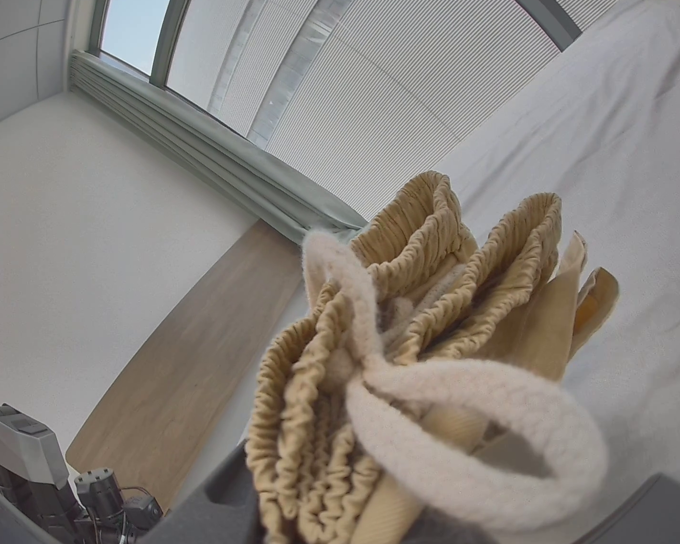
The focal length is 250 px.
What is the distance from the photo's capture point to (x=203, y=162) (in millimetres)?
1188

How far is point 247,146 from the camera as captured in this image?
115.4cm

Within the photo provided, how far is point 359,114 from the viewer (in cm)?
104.8

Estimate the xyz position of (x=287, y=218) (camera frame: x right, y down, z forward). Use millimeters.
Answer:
(-273, -286, 1285)

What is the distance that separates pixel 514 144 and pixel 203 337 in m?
1.198

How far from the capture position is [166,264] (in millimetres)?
967

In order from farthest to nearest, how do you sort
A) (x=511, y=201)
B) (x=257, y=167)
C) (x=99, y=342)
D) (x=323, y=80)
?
(x=257, y=167), (x=323, y=80), (x=99, y=342), (x=511, y=201)

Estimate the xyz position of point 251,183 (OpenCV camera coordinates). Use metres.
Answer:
(-0.464, -0.473, 1.226)

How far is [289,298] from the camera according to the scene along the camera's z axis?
3.945 ft

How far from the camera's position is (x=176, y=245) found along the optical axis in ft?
3.416

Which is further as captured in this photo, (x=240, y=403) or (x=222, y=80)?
(x=222, y=80)

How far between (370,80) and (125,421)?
1639mm

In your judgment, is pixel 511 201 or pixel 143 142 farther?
pixel 143 142

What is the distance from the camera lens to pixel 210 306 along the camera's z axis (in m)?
0.961

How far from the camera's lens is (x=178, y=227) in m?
1.096

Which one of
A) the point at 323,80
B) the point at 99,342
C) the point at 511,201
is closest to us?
the point at 511,201

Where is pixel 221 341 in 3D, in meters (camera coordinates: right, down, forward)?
(-0.478, 0.281, 0.908)

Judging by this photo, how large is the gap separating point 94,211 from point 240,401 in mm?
1149

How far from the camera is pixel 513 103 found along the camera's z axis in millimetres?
673

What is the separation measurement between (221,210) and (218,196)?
0.367 ft

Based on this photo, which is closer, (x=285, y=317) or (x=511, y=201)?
(x=511, y=201)

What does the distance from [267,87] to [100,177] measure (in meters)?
1.026

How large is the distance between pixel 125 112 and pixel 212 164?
80.5 centimetres
